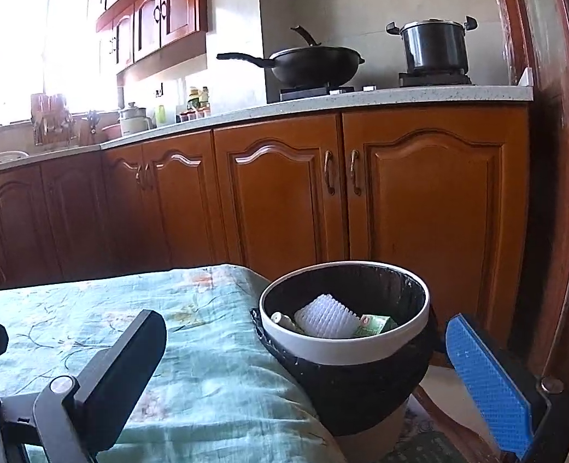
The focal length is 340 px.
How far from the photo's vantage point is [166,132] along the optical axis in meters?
1.184

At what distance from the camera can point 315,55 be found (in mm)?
973

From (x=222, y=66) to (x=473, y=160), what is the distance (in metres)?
1.135

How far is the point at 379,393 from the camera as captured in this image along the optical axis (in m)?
0.312

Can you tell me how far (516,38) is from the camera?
80.4 centimetres

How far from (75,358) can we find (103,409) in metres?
0.349

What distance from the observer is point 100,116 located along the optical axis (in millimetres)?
1829

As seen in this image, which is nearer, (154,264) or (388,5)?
(388,5)

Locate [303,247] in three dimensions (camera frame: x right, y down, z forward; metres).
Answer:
(0.056, 0.047, 0.981)

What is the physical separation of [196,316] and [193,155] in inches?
33.06

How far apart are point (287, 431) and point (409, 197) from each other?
65.6cm

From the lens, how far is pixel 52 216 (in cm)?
137.0

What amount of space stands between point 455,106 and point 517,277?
1.390 ft

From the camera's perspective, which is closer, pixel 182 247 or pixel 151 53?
pixel 182 247

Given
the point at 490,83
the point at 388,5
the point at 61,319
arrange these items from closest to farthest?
the point at 61,319 < the point at 490,83 < the point at 388,5

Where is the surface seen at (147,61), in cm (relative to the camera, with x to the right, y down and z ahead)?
(-81.8, -98.1, 168.3)

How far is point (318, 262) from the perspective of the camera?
96.1 centimetres

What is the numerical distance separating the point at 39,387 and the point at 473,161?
0.849 meters

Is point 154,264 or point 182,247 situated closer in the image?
point 182,247

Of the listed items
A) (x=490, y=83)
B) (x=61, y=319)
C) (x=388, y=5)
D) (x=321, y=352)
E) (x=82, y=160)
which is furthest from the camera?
(x=82, y=160)

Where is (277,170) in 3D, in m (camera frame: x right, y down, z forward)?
(-0.019, -0.173, 0.952)

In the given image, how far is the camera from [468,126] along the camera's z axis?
0.628 m

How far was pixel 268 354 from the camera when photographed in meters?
0.333
